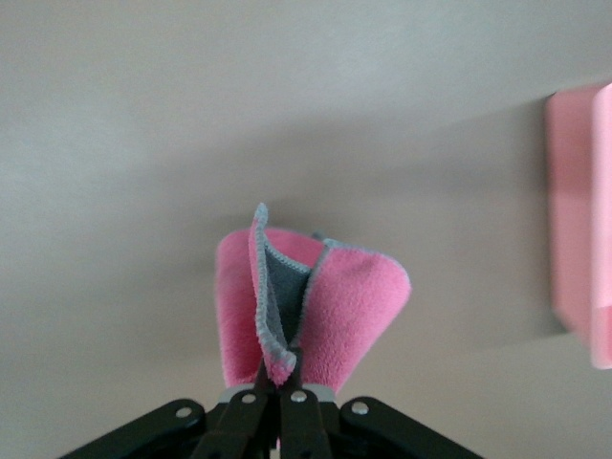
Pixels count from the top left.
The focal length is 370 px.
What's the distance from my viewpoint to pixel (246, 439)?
9.1 centimeters
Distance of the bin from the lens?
40.6 centimeters
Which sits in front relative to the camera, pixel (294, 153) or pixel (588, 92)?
pixel (588, 92)
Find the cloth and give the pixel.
(316, 301)
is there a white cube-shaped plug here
no
